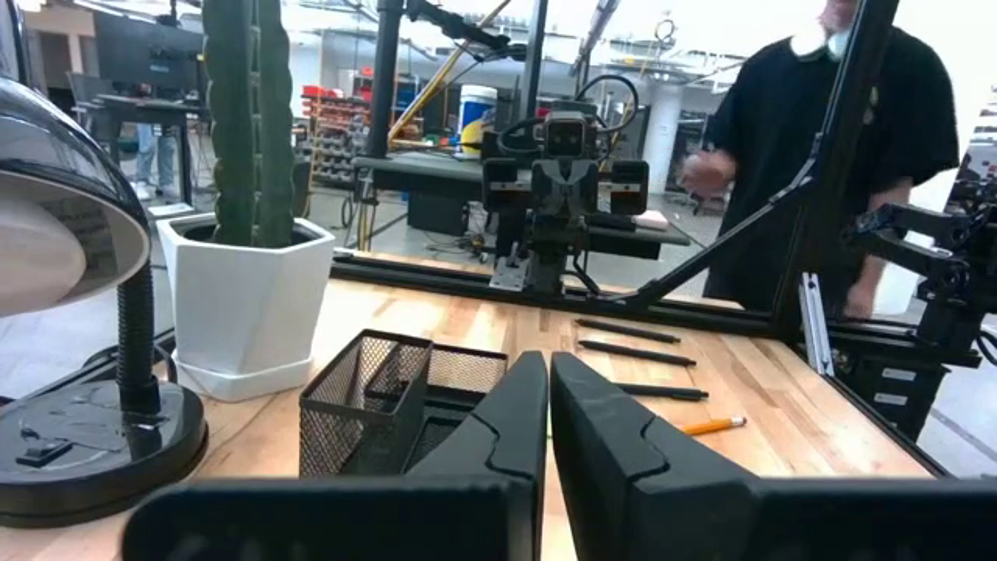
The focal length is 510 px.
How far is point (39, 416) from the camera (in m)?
0.314
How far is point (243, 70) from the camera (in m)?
0.377
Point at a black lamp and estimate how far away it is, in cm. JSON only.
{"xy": [102, 438], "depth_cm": 31.0}
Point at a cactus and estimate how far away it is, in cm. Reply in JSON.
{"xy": [246, 47], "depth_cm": 37.3}
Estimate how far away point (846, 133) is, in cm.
59.2
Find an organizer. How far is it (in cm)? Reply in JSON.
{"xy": [371, 379], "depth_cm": 36.0}
